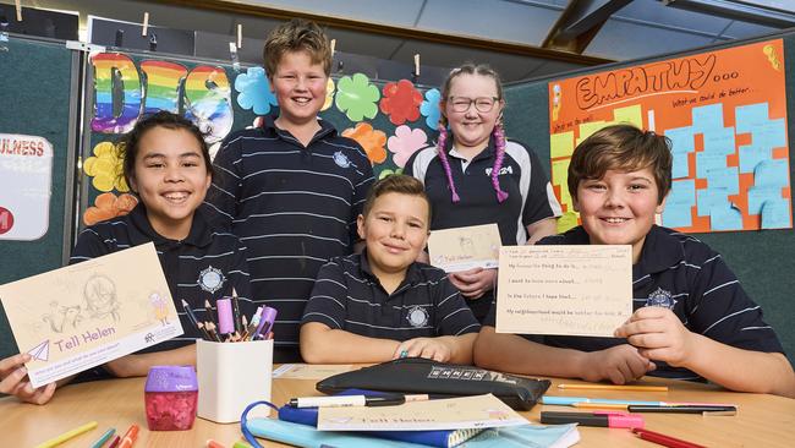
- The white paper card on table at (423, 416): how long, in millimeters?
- about 230 mm
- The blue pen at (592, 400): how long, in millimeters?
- about 165 mm
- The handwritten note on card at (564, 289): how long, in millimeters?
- about 199 mm
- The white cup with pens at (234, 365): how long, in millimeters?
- about 153 mm
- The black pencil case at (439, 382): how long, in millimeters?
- about 301 mm
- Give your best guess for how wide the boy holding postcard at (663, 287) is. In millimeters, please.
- about 438 mm
